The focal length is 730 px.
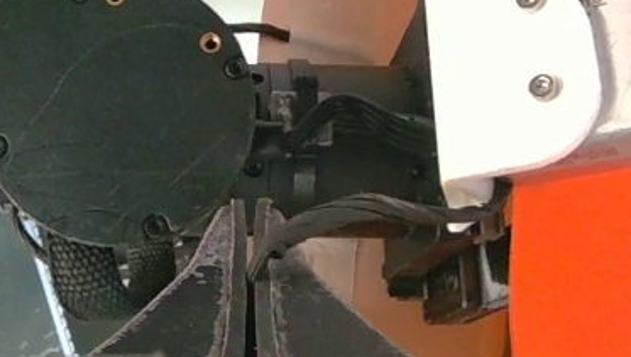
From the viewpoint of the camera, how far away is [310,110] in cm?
21.3

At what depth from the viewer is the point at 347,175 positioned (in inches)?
8.43

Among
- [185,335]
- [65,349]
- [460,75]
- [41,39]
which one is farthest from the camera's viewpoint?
[65,349]

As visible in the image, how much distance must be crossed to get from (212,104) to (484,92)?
0.189 ft

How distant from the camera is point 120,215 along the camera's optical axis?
13.9 centimetres

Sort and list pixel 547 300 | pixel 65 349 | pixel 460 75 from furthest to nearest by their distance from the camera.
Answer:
pixel 65 349, pixel 547 300, pixel 460 75

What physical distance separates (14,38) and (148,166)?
0.037 meters

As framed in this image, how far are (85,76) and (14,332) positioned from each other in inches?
20.18

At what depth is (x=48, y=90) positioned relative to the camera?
138 millimetres

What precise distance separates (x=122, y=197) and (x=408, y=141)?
0.332 ft

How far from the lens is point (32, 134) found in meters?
0.138

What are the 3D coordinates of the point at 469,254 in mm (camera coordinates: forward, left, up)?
(223, -45, -22)

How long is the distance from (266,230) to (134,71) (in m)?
0.043

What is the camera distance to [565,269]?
0.225 meters

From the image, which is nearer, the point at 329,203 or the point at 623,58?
the point at 623,58

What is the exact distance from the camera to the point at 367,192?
215 mm

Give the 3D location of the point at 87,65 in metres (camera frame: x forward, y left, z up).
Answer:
(0.140, 0.045, 0.022)

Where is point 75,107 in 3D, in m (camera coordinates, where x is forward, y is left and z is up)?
(0.139, 0.047, 0.014)

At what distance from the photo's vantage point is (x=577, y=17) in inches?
5.70

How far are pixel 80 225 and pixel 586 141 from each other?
10.1 cm

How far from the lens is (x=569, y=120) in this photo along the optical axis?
147mm

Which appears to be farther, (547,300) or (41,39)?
(547,300)
